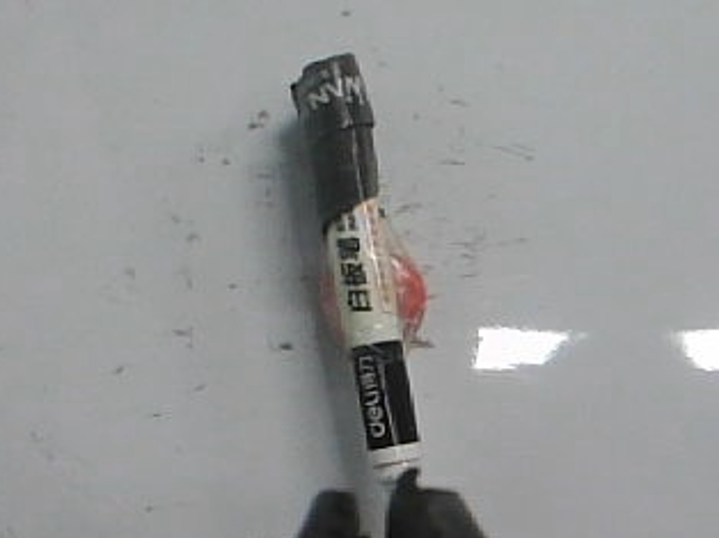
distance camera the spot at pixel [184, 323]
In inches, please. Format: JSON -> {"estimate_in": 12.8}
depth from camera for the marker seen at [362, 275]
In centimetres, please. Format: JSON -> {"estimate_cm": 29.7}
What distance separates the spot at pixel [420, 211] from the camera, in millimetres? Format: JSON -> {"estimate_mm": 327}
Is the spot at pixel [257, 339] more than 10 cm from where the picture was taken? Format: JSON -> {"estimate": true}
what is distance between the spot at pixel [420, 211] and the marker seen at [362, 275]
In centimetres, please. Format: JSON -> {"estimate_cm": 3.8}
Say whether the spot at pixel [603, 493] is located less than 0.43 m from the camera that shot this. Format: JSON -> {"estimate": true}
